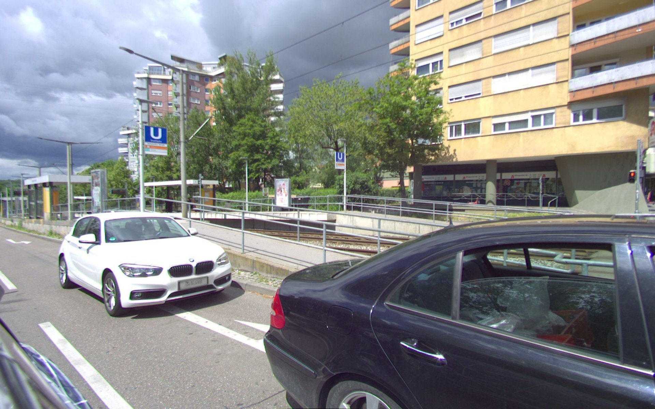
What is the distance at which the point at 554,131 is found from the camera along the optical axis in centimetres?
2166

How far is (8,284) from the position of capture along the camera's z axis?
273 inches

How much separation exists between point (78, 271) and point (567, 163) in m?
26.4

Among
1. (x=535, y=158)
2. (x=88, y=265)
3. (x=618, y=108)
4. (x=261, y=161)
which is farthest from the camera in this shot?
(x=261, y=161)

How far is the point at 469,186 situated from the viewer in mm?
29415

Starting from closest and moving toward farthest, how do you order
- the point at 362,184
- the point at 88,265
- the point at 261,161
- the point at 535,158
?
the point at 88,265
the point at 535,158
the point at 362,184
the point at 261,161

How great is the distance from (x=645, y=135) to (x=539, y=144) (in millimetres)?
5037

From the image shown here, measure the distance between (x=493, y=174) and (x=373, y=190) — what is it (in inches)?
384

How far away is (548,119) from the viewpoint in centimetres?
2217

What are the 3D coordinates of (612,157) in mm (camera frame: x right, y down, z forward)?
(17638, -2715, 20722)

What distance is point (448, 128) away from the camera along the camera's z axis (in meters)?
26.7

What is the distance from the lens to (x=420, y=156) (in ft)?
84.3

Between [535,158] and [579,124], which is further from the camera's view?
[535,158]

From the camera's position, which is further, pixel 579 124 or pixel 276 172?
pixel 276 172

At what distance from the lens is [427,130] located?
74.4ft

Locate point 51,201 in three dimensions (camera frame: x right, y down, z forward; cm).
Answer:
(-1680, -9, 2107)

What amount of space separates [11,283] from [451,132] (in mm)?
27286

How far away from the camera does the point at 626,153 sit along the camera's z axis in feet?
66.4

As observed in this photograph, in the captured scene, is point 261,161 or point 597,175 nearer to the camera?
point 597,175

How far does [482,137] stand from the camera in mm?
24743

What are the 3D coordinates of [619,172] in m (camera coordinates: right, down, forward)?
(17.87, -1.79, 20.48)

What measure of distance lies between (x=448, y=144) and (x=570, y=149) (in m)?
7.87

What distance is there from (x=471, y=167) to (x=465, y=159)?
3905mm
